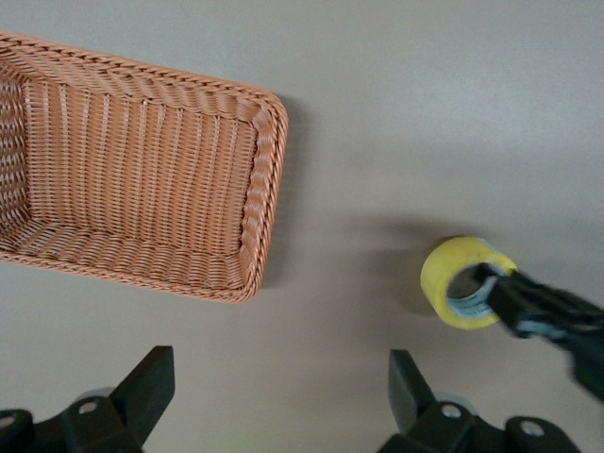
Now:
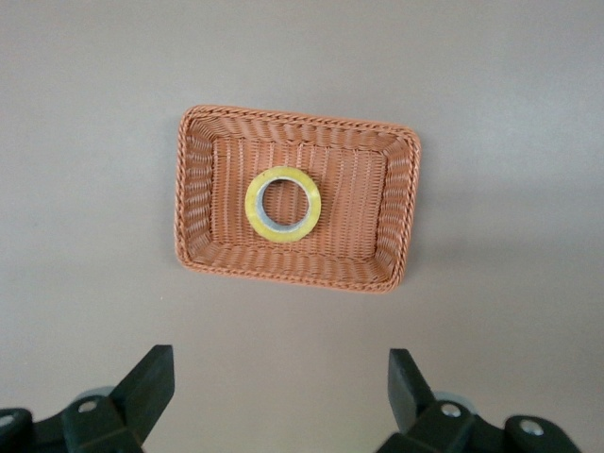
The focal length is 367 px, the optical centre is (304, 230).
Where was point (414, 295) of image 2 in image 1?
[288, 302]
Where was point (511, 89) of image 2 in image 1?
[423, 56]
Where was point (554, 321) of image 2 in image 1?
[445, 340]
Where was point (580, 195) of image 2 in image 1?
[491, 201]
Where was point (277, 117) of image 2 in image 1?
[94, 60]
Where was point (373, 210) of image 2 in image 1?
[238, 197]
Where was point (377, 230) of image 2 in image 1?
[242, 222]
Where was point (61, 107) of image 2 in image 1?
out of view
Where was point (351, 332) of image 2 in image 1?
[212, 339]
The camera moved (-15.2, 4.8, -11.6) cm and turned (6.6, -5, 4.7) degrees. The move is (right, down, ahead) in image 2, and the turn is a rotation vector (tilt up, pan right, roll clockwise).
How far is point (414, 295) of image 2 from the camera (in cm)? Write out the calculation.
In image 1: (288, 302)
Lens distortion: small
Corrected for the turn = (288, 302) rotated by (-6.6, 5, -4.7) degrees = (328, 347)
Parallax in x = 328 − 414 = -86 px
Pixels from centre = 328 − 304 = 24 px
Depth = (focal length × move right − pixels from centre × move ahead) ÷ parallax = (367 × (-15.2) − 24 × (-11.6)) ÷ (-86) = (-5578.4 − (-278.4)) ÷ (-86) = -5300 ÷ (-86) = 61.6 cm
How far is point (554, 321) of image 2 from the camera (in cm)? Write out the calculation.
In image 1: (445, 340)
Lens distortion: small
Corrected for the turn = (445, 340) rotated by (-6.6, 5, -4.7) degrees = (501, 379)
Parallax in y = 379 − 321 = 58 px
Pixels from centre = 379 − 230 = 149 px
Depth = (focal length × move down − pixels from centre × move ahead) ÷ parallax = (367 × 4.8 − 149 × (-11.6)) ÷ 58 = (1761.6 − (-1728.4)) ÷ 58 = 3490 ÷ 58 = 60.2 cm
